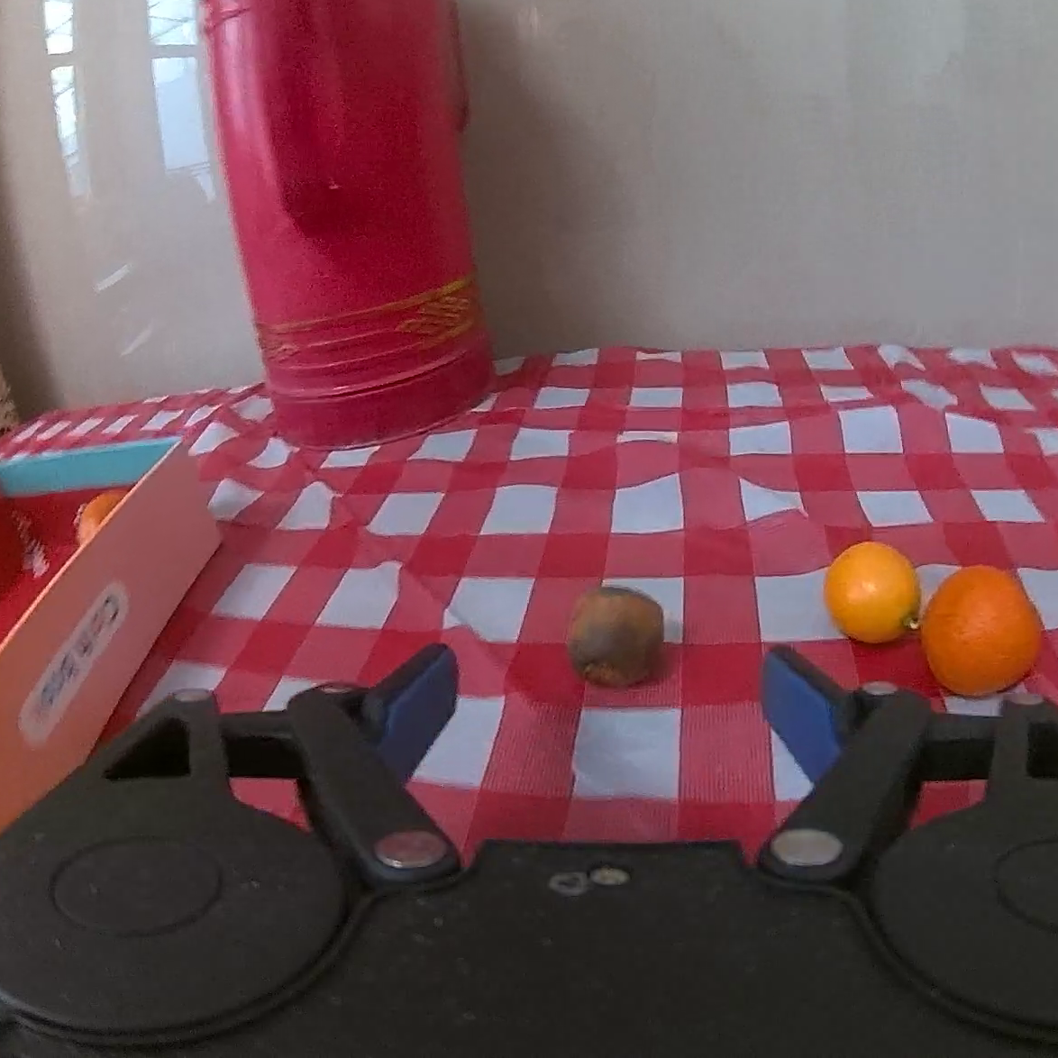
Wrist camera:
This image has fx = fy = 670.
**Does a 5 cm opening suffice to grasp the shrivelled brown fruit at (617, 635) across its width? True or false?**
True.

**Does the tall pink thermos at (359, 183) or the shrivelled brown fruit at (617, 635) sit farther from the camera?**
Looks like the tall pink thermos.

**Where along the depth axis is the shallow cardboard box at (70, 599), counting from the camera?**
The shallow cardboard box at (70, 599) sits about 17.3 cm away.

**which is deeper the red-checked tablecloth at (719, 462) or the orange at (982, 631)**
That would be the red-checked tablecloth.

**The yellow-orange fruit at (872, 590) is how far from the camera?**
It's 19.3 cm away.

